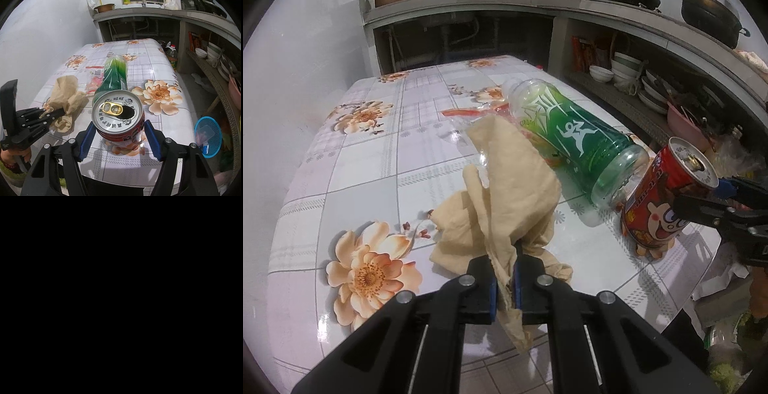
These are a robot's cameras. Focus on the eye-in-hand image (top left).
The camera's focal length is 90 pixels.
How far does the camera sit from the spot at pixel column 107, row 40?
Answer: Looks like 117 cm.
From this vantage point, how far off is the green plastic bottle at column 114, row 77?
Answer: It's about 18 cm away.
What's the as-the-crow-flies distance from the opened red drink can at column 119, row 116 to the green plastic bottle at column 114, row 77?
Answer: It comes to 11 cm.
Camera-to-opened red drink can at column 119, row 116 range?
Answer: It's 10 cm away.
What's the depth to the spot at pixel column 68, row 55?
Answer: Approximately 54 cm.
Depth difference? the spot at pixel column 169, row 28 vs. the spot at pixel column 175, row 140.
Answer: By about 79 cm.
Roughly how far is the spot at pixel column 169, row 28 from the spot at pixel column 107, row 40 in the actual scene?
Answer: 97 cm or so.
Looking at this photo, what's the depth of the spot at pixel column 192, row 122?
Answer: I'd say 16 cm.
